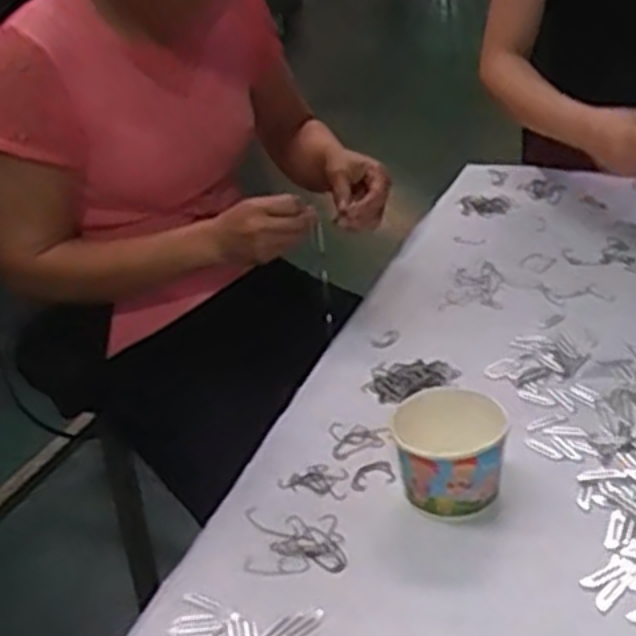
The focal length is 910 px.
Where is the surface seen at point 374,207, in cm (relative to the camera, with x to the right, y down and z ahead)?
(6.1, -12.0, 99.1)

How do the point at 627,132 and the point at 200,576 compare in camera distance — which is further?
the point at 627,132

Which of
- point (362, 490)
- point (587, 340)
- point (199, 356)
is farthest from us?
point (199, 356)

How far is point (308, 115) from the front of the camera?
4.078 feet

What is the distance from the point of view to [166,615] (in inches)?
26.80

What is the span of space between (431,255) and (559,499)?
0.45 metres

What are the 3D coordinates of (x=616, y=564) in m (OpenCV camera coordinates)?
(0.224, 0.185, 0.680)

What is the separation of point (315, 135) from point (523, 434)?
0.58 meters

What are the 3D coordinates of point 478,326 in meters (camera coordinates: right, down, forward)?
(0.175, 0.009, 0.994)

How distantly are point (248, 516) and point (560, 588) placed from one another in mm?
259

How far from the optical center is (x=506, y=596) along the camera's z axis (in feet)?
2.21

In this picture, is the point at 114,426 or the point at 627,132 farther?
the point at 114,426

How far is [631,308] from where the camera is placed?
100.2 centimetres

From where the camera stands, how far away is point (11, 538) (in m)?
1.80

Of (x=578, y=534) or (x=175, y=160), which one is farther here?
(x=175, y=160)

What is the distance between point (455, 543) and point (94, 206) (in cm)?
55.8

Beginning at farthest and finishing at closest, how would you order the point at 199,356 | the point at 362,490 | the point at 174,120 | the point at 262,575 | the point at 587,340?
1. the point at 199,356
2. the point at 174,120
3. the point at 587,340
4. the point at 362,490
5. the point at 262,575

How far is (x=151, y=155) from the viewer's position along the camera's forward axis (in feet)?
3.54

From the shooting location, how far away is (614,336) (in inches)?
37.51

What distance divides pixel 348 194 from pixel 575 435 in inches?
14.52

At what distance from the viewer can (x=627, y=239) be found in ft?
3.68

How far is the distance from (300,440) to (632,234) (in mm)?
551

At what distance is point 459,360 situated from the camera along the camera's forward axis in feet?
3.07
